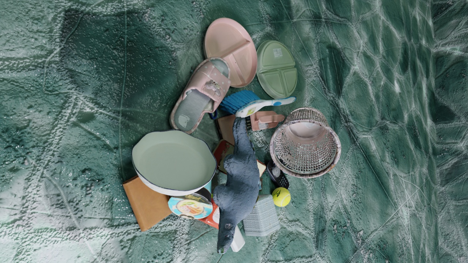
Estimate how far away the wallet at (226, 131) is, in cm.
105.1
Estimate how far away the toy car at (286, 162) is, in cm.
121.7
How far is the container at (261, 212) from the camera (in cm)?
105.3
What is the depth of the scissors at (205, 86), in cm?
100.6
